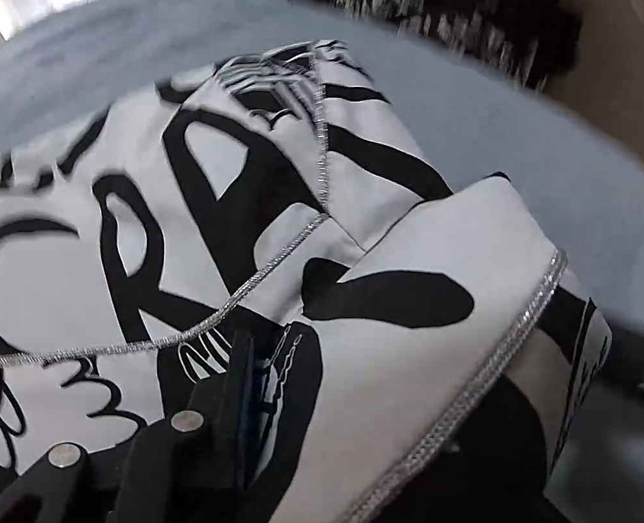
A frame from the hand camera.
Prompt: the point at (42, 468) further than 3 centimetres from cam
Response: Yes.

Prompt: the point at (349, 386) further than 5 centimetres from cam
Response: Yes.

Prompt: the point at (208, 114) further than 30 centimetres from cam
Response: No.

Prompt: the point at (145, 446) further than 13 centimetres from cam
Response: No.

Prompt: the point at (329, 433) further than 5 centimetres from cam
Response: Yes.

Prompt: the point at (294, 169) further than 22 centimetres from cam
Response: No.

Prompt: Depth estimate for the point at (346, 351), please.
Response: 8.6 centimetres.

